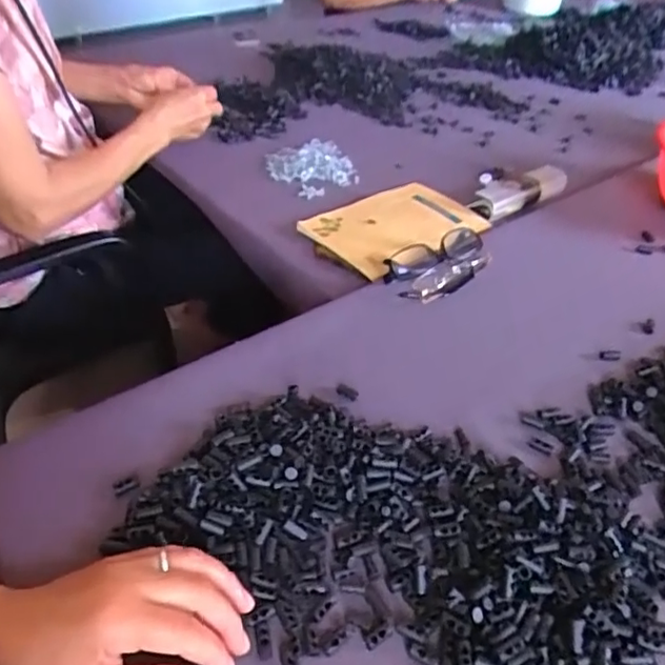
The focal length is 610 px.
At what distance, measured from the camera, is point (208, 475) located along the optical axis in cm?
43.7

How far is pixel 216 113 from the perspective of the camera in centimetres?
95.1

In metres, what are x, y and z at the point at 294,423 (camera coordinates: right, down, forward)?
(-0.030, 0.072, 0.487)

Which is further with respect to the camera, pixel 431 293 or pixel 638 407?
pixel 431 293

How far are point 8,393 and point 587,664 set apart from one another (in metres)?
0.784

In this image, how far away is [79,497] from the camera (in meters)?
0.430

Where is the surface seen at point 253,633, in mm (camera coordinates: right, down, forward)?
(-48, 183, 373)

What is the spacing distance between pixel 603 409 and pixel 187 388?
0.363 metres

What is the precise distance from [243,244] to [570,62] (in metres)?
0.974

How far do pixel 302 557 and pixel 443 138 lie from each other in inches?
33.70

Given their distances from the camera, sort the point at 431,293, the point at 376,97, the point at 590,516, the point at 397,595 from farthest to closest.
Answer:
the point at 376,97 → the point at 431,293 → the point at 590,516 → the point at 397,595

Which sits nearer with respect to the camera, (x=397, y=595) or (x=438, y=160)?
(x=397, y=595)

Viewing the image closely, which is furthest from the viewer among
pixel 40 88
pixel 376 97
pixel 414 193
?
pixel 376 97

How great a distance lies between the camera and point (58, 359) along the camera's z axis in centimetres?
87.0

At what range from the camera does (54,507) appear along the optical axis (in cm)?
42.3

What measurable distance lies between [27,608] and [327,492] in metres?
0.198

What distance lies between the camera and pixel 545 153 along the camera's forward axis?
1062 millimetres

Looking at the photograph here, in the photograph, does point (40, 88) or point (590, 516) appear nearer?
point (590, 516)

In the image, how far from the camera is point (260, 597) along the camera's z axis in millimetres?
389

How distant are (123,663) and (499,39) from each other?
1.690 meters

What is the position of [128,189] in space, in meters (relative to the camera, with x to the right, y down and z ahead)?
(-0.269, -0.188, 0.812)

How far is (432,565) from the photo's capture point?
414mm

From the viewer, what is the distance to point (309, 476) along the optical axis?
1.460 feet
